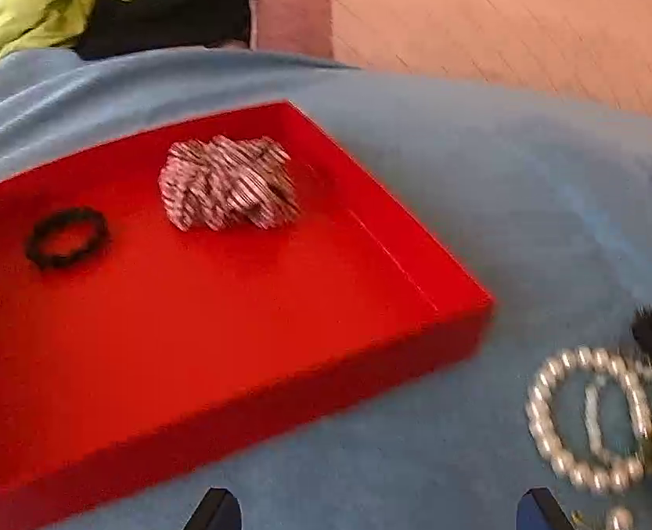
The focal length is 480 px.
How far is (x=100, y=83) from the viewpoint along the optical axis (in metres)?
0.446

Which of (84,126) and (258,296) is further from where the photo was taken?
(84,126)

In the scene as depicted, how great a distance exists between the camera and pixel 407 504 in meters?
0.156

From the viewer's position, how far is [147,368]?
20.3 cm

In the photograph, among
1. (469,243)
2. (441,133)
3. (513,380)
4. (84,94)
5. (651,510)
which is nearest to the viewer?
(651,510)

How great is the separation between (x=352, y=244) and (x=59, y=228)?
19.1cm

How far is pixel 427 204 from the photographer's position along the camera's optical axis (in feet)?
1.006

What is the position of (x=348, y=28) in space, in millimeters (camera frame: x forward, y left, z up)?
(540, -20, 292)

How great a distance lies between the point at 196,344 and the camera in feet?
0.699

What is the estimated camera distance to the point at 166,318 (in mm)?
225

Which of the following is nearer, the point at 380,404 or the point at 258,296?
the point at 380,404

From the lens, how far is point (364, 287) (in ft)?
0.794

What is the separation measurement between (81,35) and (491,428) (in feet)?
2.222

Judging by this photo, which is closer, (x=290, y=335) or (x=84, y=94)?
(x=290, y=335)

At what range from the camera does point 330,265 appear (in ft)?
0.837

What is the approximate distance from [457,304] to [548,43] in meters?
0.491

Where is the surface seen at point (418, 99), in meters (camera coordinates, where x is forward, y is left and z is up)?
(0.457, -0.086, 0.169)

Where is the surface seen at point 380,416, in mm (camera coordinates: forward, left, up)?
(186, -21, -61)

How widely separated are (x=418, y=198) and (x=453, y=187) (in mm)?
32

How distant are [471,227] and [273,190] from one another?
121mm

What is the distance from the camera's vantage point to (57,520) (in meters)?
0.144

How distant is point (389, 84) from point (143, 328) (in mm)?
377

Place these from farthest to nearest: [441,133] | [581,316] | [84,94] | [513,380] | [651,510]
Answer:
[84,94], [441,133], [581,316], [513,380], [651,510]
